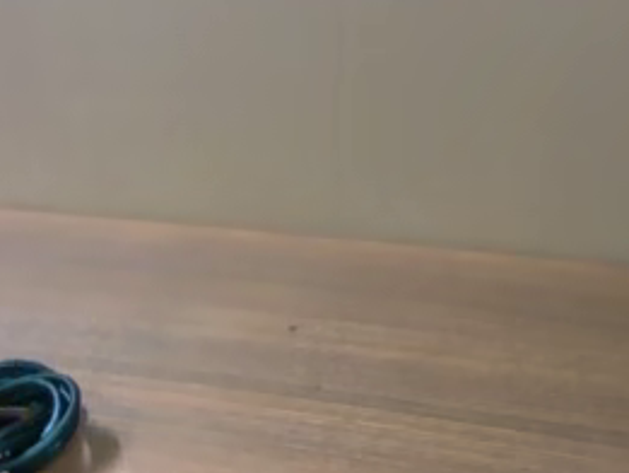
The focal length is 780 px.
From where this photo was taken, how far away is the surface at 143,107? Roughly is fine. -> 69 centimeters
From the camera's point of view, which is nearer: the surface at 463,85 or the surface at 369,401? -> the surface at 369,401
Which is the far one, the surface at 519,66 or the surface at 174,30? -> the surface at 174,30
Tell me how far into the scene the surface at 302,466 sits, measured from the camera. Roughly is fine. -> 39 centimeters
